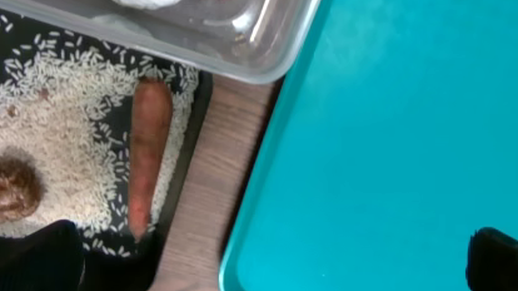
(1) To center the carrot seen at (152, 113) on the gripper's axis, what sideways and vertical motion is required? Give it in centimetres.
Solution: left: 8.4 centimetres, down: 5.7 centimetres
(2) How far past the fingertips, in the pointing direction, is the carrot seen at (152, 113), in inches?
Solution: 6.7 inches
